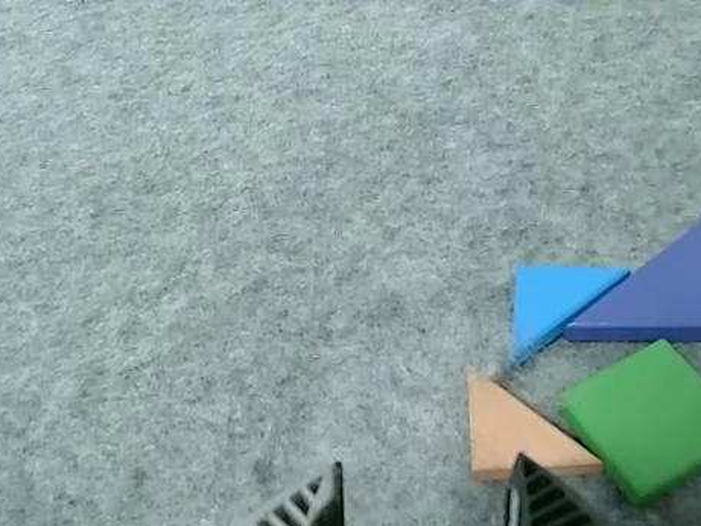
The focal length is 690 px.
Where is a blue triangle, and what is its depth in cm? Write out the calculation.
Position in the image: (681, 297)
Endpoints: (640, 267), (697, 341)
Apparent span = √((697 − 640)² + (341 − 267)²) = 93 px
True span ≈ 2.6 cm
Depth = focal length × true span / apparent span = 690 × 2.6 / 93 = 19.3 cm
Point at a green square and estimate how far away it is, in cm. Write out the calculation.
Position in the image: (645, 414)
Endpoints: (622, 360), (688, 478)
Apparent span = √((688 − 622)² + (478 − 360)²) = 135 px
True span ≈ 3.3 cm
Depth = focal length × true span / apparent span = 690 × 3.3 / 135 = 16.9 cm
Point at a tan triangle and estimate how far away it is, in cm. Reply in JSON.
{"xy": [505, 426], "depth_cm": 17.8}
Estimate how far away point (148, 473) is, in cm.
18.0
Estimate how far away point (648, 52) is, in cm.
24.9
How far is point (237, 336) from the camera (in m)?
0.20
